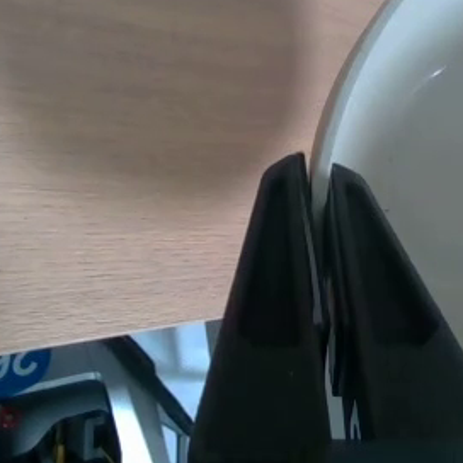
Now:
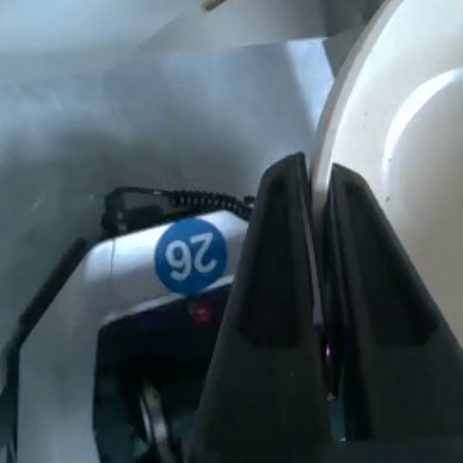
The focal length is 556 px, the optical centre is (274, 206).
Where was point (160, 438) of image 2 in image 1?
out of view
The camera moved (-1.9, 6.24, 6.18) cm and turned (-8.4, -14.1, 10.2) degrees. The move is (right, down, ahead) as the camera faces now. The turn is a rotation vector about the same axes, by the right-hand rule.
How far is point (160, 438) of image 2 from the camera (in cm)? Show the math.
In image 1: out of view, so can't triangulate
Estimated depth ≈ 72.5 cm
